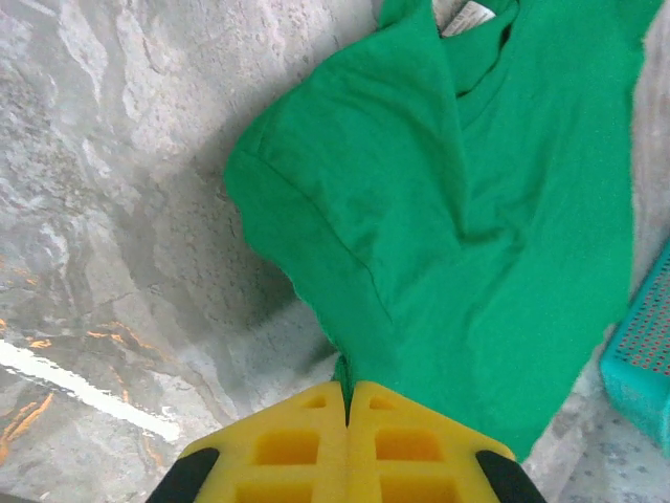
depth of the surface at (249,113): 0.198 m
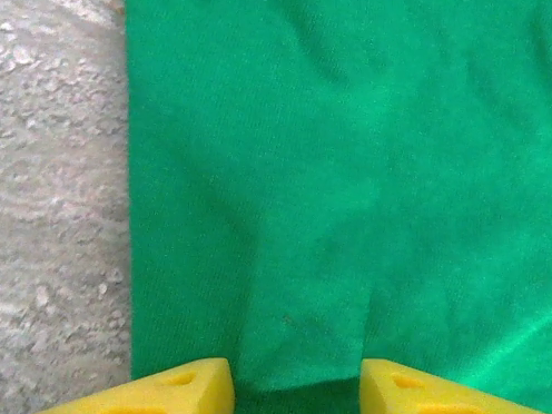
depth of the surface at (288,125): 0.099 m
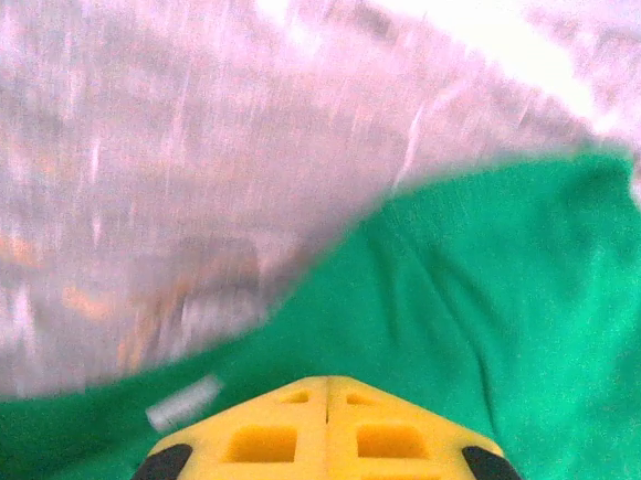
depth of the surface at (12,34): 0.103 m
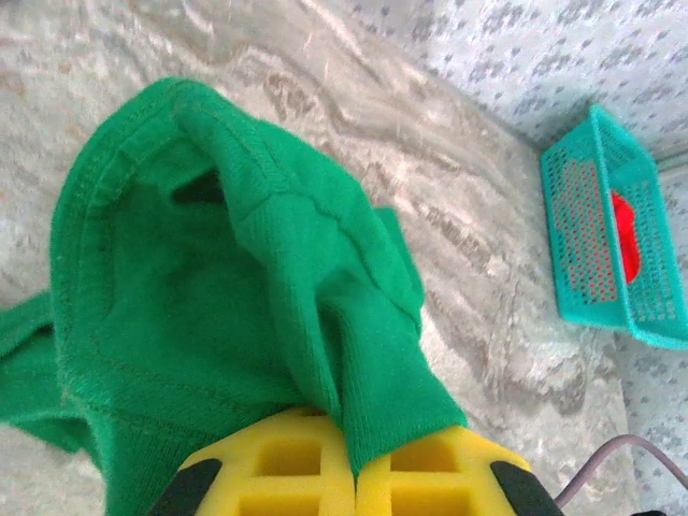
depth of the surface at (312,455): 0.071 m
